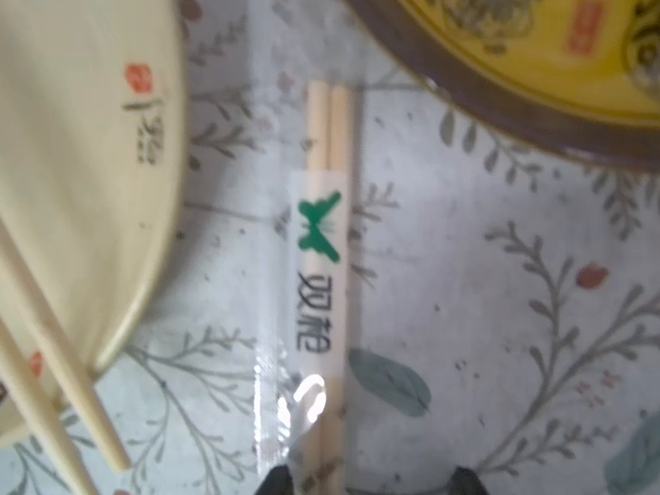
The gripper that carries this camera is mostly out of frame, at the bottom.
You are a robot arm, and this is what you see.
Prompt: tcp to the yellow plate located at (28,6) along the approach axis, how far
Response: about 0.043 m

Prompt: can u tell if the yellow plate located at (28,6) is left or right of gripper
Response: left

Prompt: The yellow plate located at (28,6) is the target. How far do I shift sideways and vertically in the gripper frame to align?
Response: 0.080 m to the left; 0.097 m up

